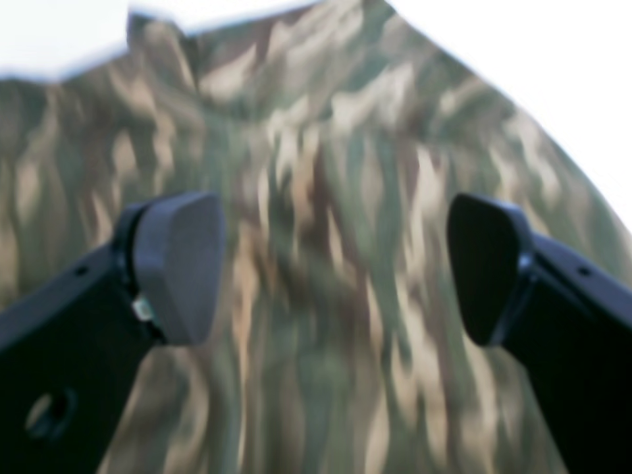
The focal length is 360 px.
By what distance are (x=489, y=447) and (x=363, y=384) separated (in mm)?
63

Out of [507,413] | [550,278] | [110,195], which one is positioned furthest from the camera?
[110,195]

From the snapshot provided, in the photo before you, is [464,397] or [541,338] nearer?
[541,338]

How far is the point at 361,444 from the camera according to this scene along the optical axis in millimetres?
166

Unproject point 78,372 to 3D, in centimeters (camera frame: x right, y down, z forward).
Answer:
(-4.0, 2.3, 6.2)

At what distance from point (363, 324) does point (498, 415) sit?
75 mm

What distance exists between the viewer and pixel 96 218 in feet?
0.73

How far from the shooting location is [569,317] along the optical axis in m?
0.06

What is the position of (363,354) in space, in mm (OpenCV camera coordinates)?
(24, 58, 179)

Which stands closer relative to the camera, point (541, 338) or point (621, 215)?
point (541, 338)

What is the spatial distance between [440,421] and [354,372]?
46 mm

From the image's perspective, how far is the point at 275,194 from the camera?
0.702 ft

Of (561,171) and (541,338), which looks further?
(561,171)

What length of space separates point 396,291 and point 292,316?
5.6 cm

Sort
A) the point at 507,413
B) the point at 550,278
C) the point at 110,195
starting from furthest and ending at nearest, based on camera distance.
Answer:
the point at 110,195 → the point at 507,413 → the point at 550,278

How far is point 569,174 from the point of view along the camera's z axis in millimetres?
204

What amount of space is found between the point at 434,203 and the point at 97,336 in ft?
0.58

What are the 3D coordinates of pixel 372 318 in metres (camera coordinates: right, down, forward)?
(0.029, 0.042, 0.182)

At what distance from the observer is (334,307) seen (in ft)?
0.61

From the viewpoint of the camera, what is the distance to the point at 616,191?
199 millimetres

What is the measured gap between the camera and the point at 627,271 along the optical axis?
18.3 cm

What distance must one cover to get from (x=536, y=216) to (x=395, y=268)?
0.09m

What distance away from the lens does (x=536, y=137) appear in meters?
0.21
